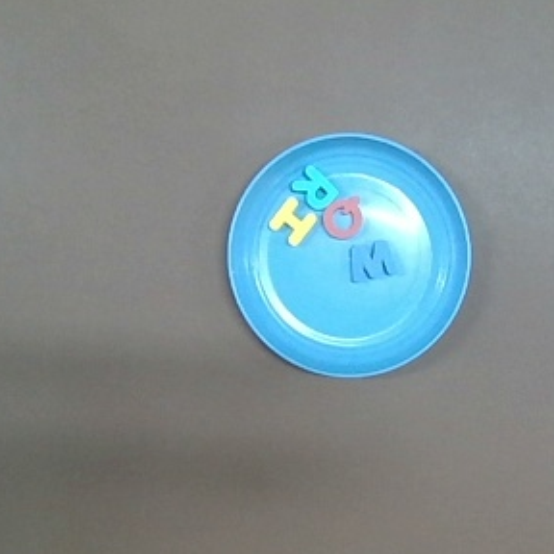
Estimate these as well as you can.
lens-to-blue plate at x=347, y=231 distance (inches) = 24.3
width (the blue plate at x=347, y=231) (inches) = 7.7
